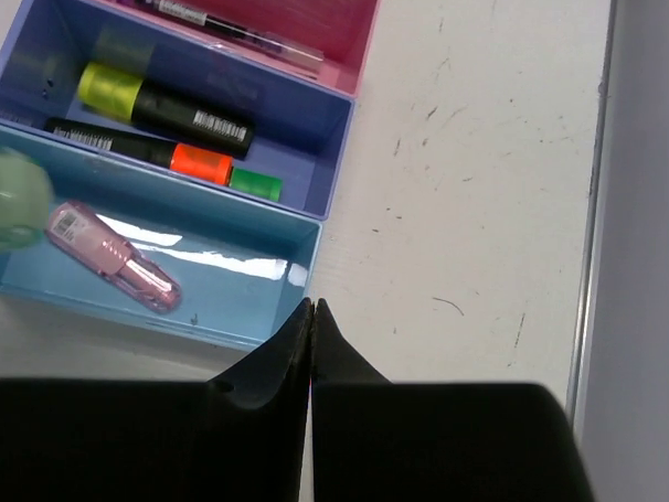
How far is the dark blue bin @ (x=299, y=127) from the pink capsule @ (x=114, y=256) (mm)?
138 millimetres

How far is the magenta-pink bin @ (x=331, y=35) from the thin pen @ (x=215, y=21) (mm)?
79 millimetres

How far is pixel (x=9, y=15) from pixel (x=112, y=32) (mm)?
94 millimetres

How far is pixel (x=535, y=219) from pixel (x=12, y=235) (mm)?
357 millimetres

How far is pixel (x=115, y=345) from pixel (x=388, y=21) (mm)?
311 millimetres

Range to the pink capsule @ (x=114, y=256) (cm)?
24.8 centimetres

